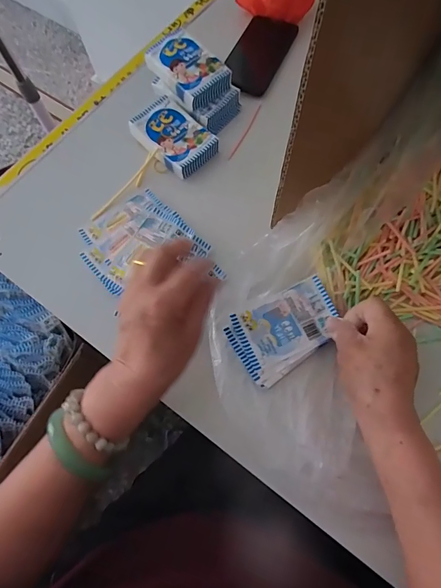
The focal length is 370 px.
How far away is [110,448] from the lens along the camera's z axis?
0.306 metres

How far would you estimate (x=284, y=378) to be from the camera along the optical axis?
0.385m

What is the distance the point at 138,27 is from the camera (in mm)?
1131

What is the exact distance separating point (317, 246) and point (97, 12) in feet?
3.587

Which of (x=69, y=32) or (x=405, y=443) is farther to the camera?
(x=69, y=32)

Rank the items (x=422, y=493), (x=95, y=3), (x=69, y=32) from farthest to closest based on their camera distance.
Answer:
(x=69, y=32) > (x=95, y=3) > (x=422, y=493)

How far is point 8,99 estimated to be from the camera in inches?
57.47

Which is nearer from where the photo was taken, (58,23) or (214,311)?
(214,311)

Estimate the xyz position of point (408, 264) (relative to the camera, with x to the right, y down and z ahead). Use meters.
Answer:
(0.203, -0.031, 0.399)

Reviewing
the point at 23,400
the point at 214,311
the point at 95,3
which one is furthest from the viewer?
the point at 95,3

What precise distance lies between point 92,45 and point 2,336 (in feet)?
3.410

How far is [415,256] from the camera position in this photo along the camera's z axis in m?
0.397

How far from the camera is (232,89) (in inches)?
20.00

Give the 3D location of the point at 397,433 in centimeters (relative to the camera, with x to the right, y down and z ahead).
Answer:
(13.8, 10.9, 28.8)

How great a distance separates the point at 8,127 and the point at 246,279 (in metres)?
1.450

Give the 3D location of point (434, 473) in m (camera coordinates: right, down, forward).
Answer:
(0.165, 0.138, 0.285)

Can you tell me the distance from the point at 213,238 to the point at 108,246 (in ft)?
0.416

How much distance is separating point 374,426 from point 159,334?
18.7cm

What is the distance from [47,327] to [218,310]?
250 millimetres

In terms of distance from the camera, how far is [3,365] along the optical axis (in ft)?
1.619

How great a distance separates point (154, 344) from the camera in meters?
0.294

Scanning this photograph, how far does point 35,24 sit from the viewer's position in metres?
1.591

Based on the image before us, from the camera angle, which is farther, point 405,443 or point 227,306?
point 227,306
